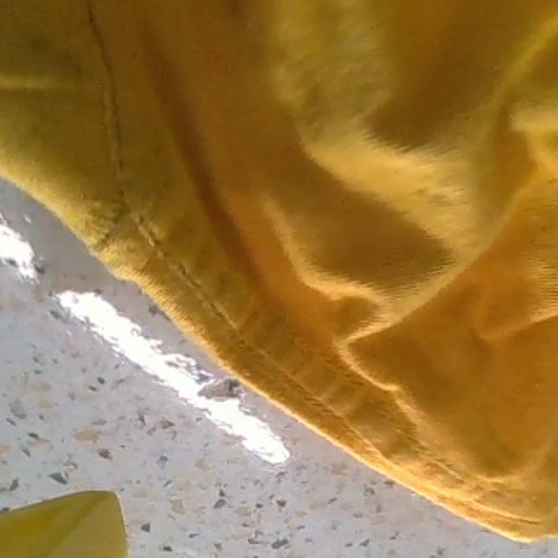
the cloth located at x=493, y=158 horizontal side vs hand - Right
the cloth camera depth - 4 inches
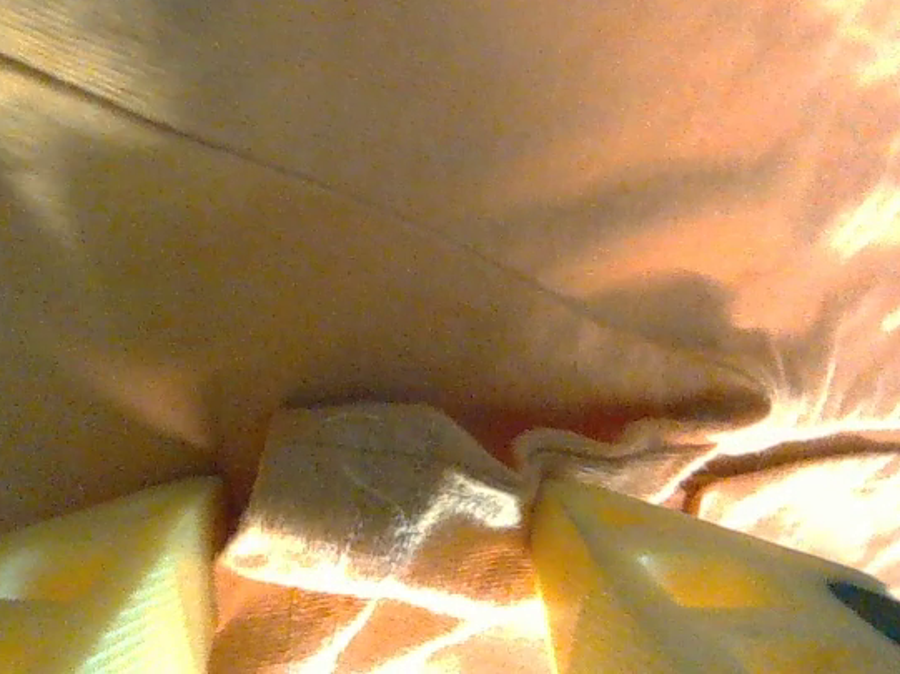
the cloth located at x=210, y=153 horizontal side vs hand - Left
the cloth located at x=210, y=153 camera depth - 3 inches
